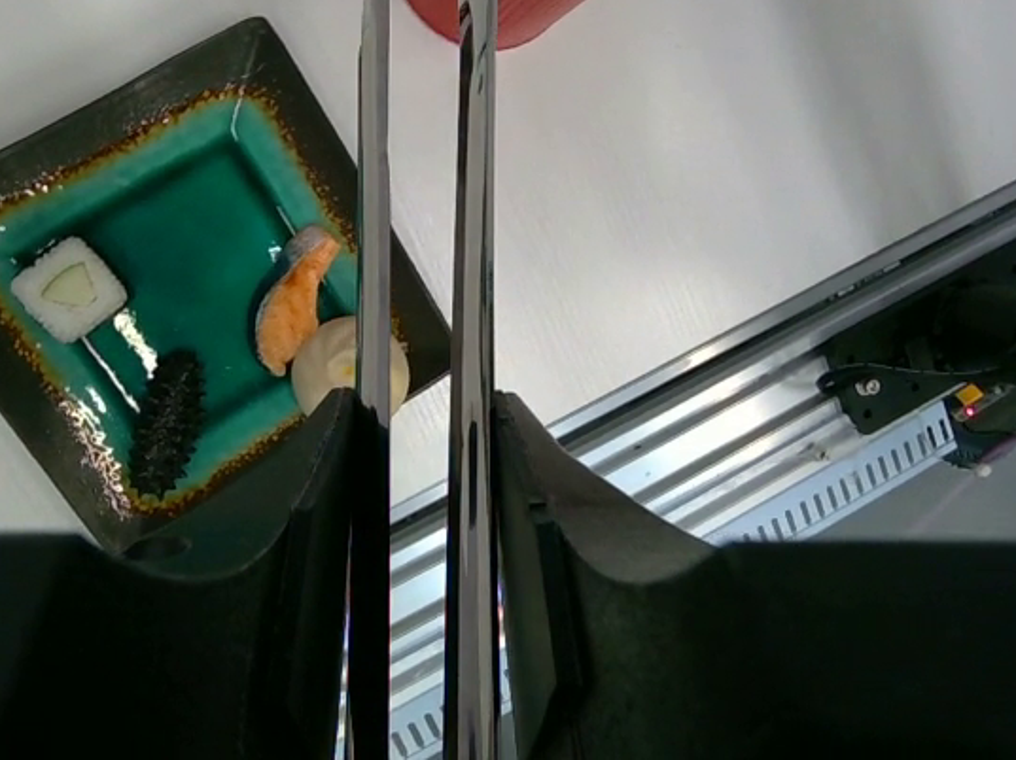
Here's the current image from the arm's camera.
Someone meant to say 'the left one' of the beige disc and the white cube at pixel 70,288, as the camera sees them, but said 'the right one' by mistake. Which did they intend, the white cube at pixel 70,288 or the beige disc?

The white cube

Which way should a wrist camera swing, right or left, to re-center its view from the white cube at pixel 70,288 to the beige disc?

Right

